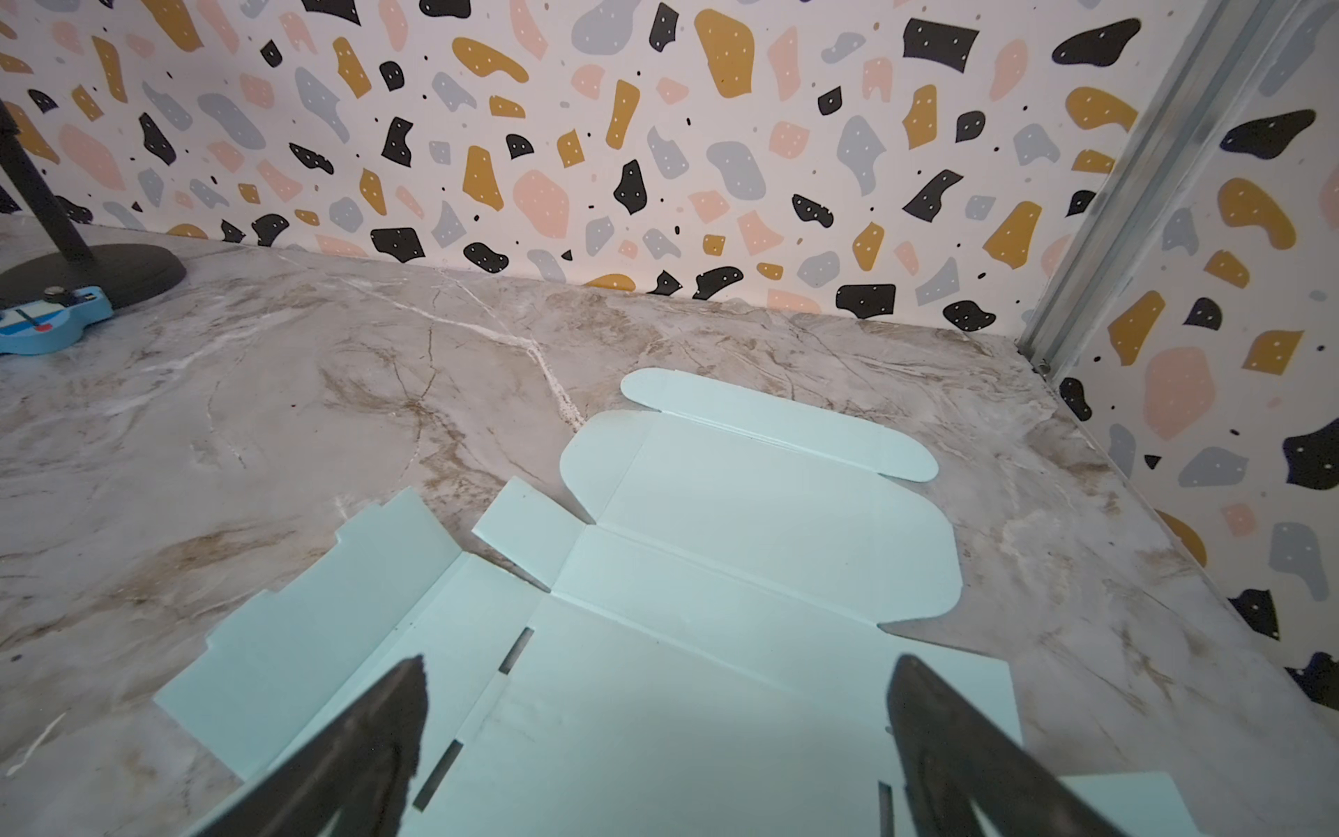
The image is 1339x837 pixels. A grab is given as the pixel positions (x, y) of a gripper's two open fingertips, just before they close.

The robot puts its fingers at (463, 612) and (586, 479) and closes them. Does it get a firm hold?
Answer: Yes

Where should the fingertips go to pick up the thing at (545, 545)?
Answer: [[478, 608], [553, 475]]

